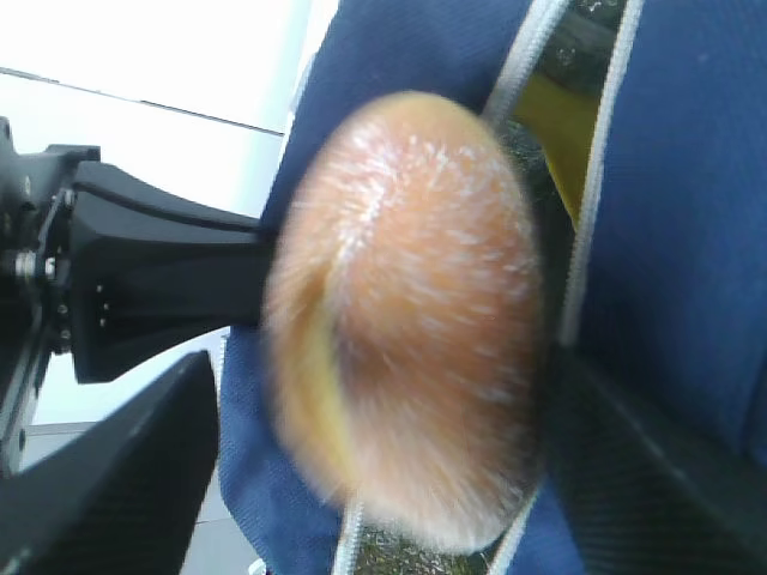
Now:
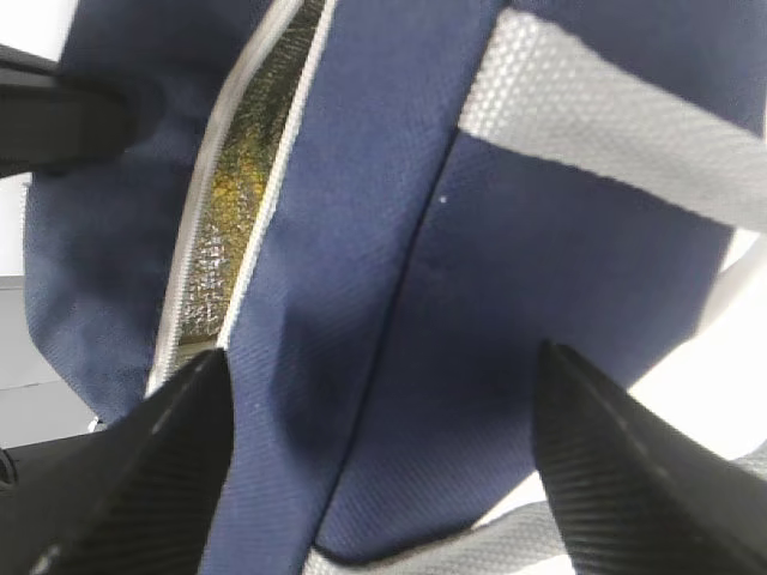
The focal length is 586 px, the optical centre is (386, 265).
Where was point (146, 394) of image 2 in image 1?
[334, 561]
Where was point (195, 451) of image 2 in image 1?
on the gripper
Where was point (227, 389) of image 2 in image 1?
on the gripper
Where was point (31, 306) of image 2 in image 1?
[225, 458]
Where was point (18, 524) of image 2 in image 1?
on the gripper
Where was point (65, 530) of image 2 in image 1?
on the gripper
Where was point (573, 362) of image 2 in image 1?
on the gripper
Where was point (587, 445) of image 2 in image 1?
on the gripper
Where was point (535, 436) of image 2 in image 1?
on the gripper
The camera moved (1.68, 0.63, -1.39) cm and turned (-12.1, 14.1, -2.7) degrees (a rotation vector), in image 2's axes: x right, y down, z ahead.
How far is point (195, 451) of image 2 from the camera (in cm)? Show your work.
Same point in image 1: it moves with the camera, so can't triangulate
Depth ≈ 9.9 cm
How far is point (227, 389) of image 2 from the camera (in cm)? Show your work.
Same point in image 1: it moves with the camera, so can't triangulate
Depth ≈ 11.6 cm
